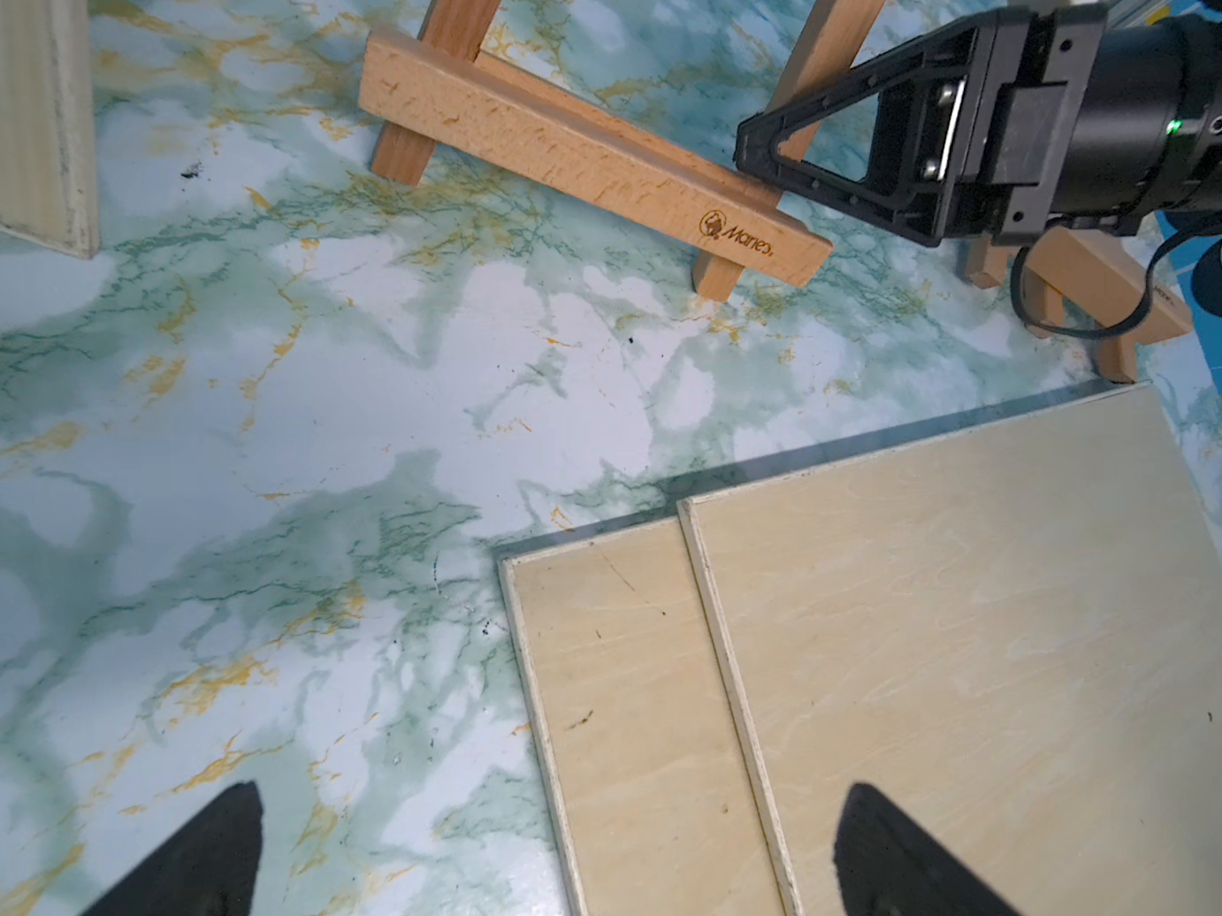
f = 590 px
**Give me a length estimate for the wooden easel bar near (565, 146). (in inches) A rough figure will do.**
8 in or so.

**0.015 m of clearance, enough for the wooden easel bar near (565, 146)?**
Nope

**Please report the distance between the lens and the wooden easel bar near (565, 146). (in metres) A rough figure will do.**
Estimated at 0.22 m.

